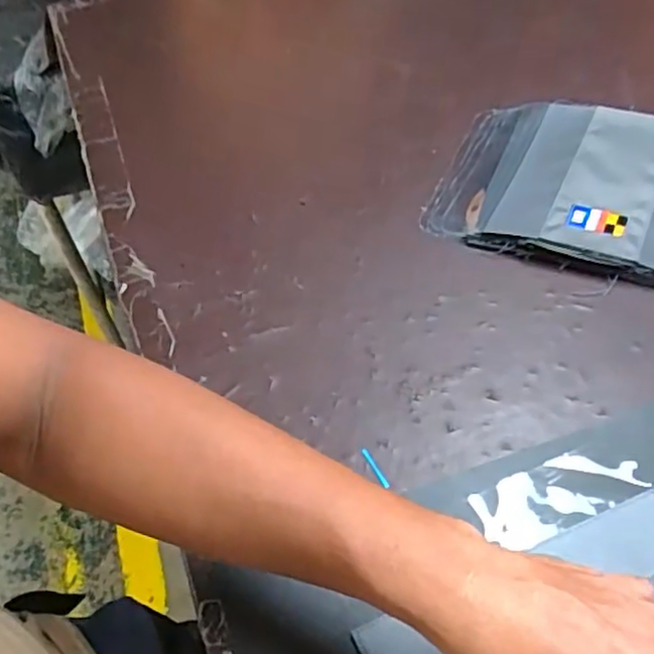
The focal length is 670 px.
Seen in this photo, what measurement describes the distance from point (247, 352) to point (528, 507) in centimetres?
24.9

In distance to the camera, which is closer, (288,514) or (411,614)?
(411,614)

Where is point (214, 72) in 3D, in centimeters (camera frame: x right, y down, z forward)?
(-18.0, -39.6, 114.2)

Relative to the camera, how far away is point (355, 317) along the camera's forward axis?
22.43 inches

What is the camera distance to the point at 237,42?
113.1 cm

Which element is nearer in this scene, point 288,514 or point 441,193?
point 288,514

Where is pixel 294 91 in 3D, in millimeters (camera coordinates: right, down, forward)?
(-49, -355, 1104)

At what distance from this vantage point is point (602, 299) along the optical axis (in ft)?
1.832

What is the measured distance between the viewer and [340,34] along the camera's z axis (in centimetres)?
111.3

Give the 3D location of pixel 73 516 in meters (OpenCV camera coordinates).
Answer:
(-0.518, 0.396, 1.324)

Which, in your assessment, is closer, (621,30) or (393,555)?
(393,555)

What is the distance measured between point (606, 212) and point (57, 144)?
864 millimetres

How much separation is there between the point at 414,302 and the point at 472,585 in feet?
1.064

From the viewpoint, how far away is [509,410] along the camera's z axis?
1.592 ft

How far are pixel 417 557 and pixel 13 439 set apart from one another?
0.704 ft

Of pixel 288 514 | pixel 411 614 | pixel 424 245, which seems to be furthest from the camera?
pixel 424 245

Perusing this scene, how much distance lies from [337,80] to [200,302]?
2.075 feet

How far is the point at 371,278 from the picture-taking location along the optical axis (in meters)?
0.603

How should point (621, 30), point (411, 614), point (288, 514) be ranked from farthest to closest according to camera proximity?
point (621, 30), point (288, 514), point (411, 614)

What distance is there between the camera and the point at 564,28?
36.41 inches

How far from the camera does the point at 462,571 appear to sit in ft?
0.912

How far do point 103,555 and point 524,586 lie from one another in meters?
1.183

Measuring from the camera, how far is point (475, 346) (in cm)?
52.8
